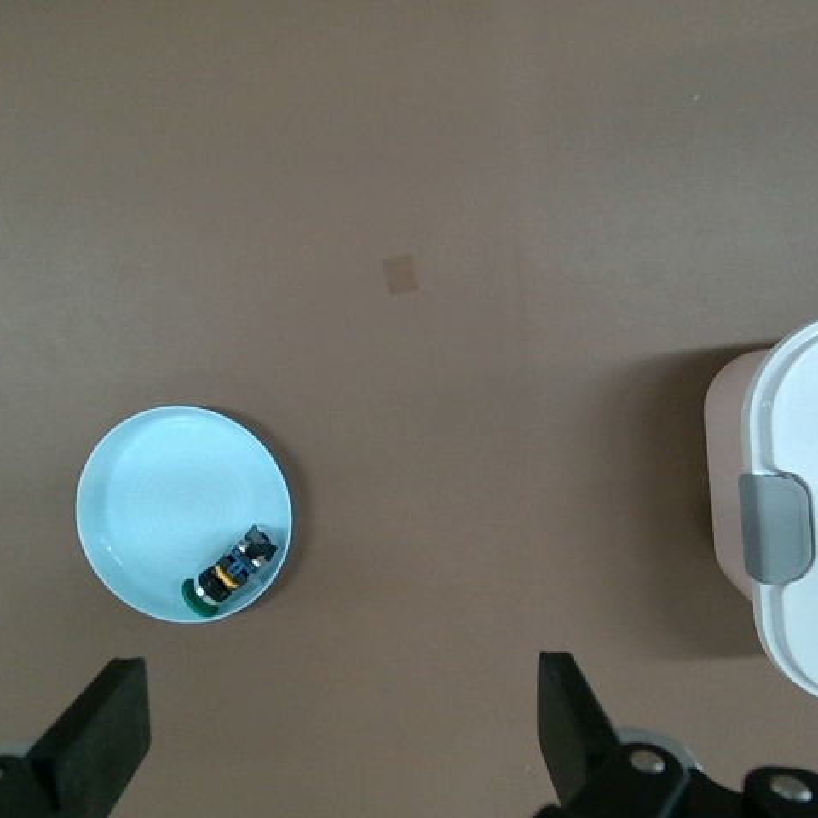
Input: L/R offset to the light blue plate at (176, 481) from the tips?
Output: 17.1 centimeters to the left
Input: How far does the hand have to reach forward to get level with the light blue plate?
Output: approx. 39.7 centimeters
